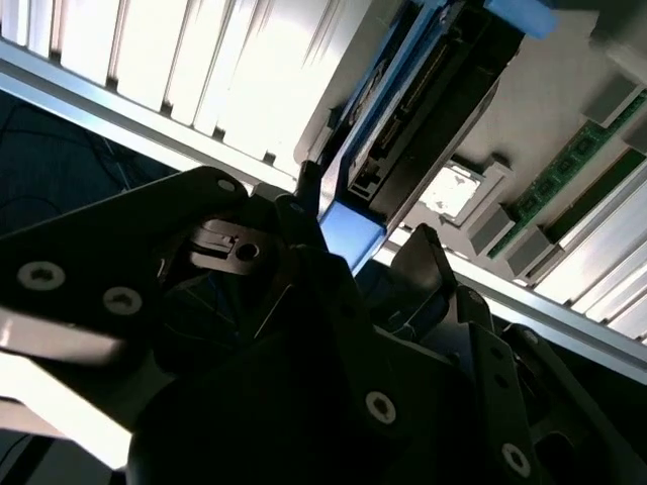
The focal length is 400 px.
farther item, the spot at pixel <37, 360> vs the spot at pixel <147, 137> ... the spot at pixel <147, 137>
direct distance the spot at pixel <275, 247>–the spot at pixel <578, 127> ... 0.24 meters
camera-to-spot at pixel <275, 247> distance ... 0.11 meters
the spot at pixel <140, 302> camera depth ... 0.07 meters
